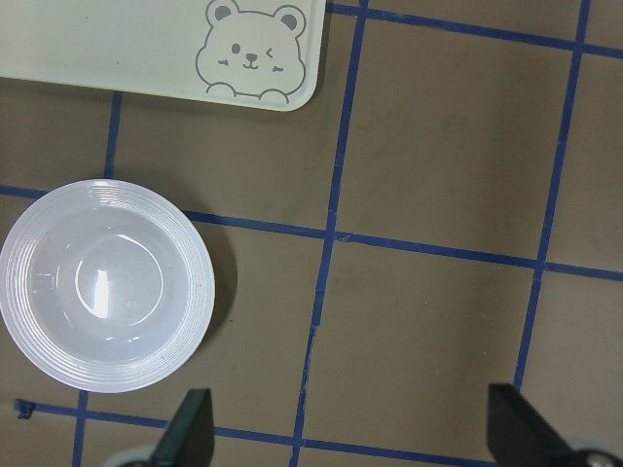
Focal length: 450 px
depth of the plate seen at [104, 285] 49.1 cm
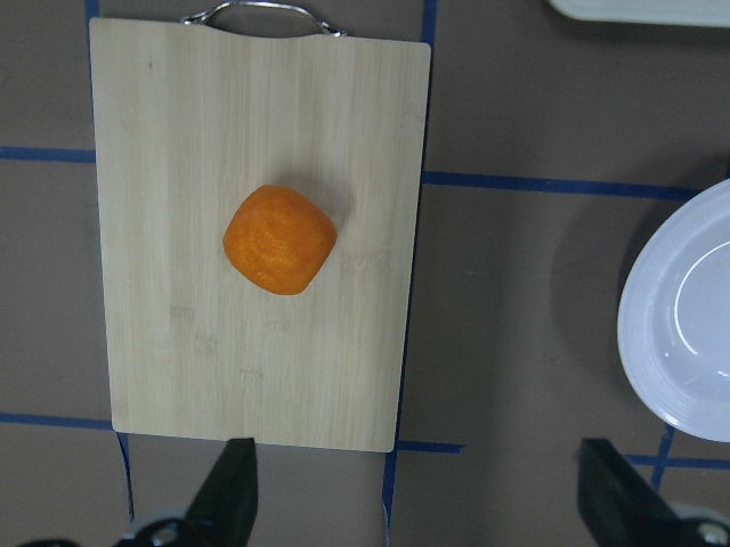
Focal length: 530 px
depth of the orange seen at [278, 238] 31.3 cm
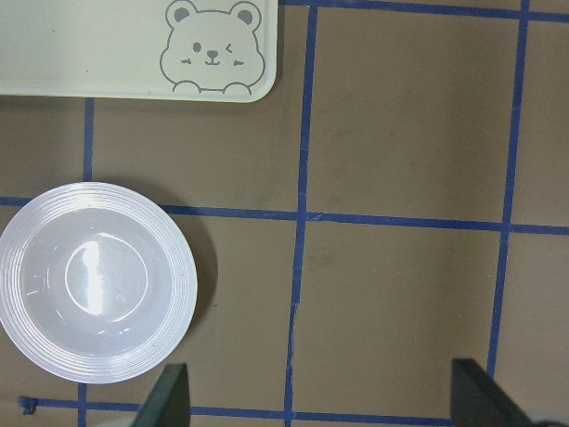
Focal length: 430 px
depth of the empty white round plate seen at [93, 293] 49.7 cm
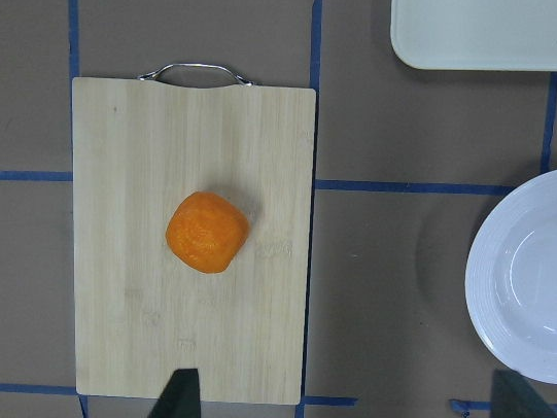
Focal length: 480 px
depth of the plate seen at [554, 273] 48.8 cm
